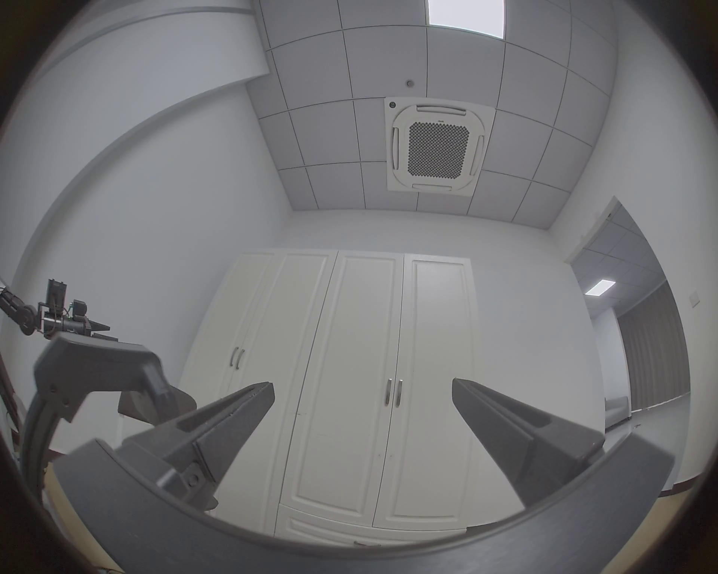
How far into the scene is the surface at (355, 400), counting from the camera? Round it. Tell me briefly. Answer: 74 centimetres or so.
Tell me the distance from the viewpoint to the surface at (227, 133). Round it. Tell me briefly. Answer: Depth: 114 centimetres.
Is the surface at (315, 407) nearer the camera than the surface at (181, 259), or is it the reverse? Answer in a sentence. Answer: The surface at (315, 407) is closer.
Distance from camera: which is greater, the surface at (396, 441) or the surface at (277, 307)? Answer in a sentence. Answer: That's the surface at (277, 307).
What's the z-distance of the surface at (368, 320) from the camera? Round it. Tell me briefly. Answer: Depth: 93 centimetres.
